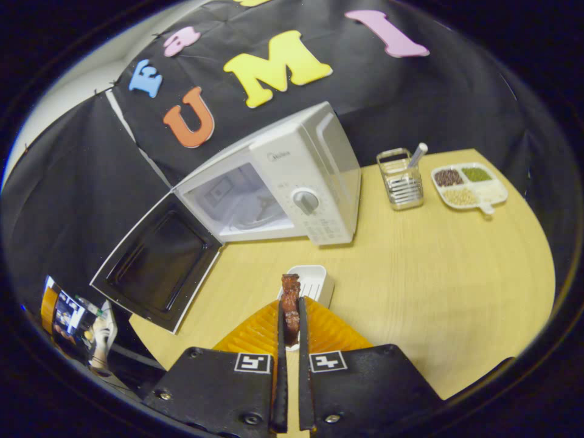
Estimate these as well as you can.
the matt wood-grain table at 440,274 distance from point 433,219 - 13cm
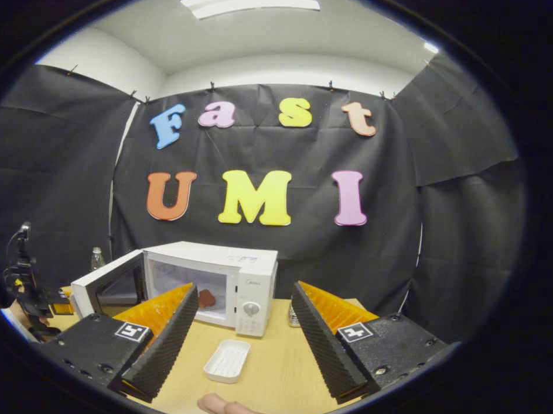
the microwave at 238,272 distance from the food at 207,298 - 23cm
